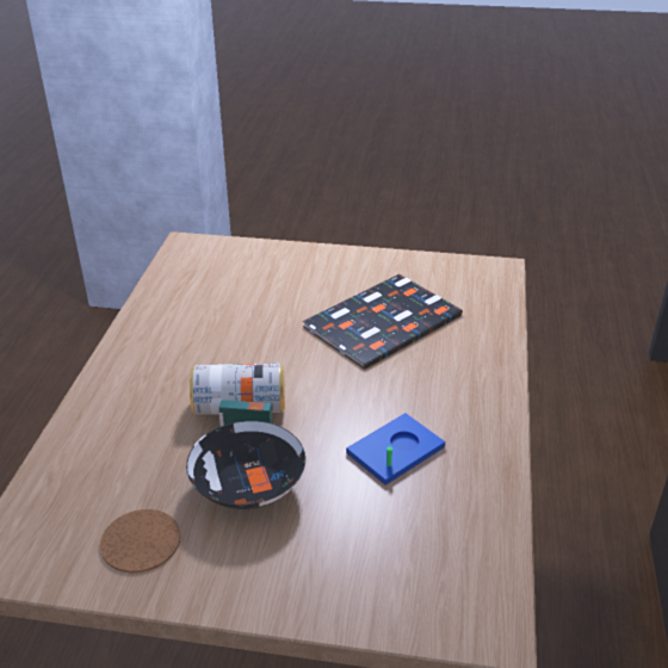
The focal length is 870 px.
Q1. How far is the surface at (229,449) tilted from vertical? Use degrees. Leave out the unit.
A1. 42

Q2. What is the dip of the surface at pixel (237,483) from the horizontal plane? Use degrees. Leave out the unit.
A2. 0

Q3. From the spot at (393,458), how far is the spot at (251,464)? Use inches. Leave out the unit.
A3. 7.0

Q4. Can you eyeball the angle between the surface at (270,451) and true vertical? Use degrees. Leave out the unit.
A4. 43

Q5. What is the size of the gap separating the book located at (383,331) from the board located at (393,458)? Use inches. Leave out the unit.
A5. 4.6

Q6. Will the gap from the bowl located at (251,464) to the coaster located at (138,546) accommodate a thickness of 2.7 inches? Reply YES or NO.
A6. NO

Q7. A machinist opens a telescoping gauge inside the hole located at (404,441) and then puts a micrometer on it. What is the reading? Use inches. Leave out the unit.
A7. 1.5

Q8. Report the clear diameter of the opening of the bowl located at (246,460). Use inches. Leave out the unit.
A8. 5.5

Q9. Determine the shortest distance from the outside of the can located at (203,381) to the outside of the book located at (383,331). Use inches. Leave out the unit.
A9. 4.7

